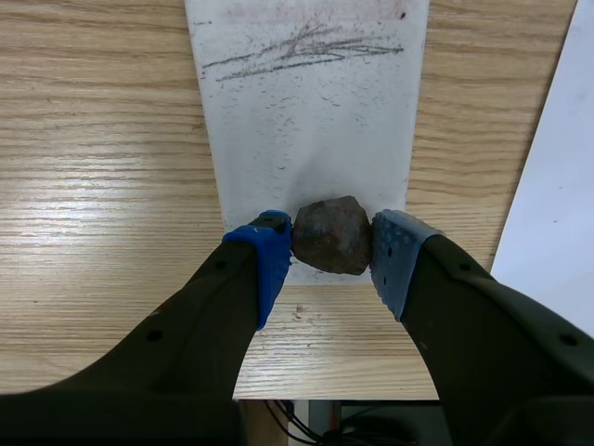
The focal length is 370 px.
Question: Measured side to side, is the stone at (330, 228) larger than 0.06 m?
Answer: nope

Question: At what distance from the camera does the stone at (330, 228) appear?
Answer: 12.7 cm

